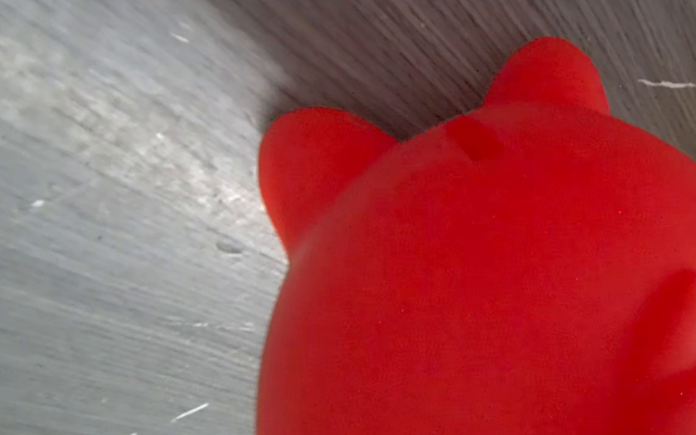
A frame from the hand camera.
I need the actual distance from the spot at column 198, row 366 to the spot at column 275, row 389, not the on-screen one. A rough figure will do. 10 cm.
Let me know the depth of the spot at column 198, row 366. A rough figure will do. 18 cm.
The spot at column 429, row 124 is it farther from camera than the spot at column 41, row 371? Return a boolean. False
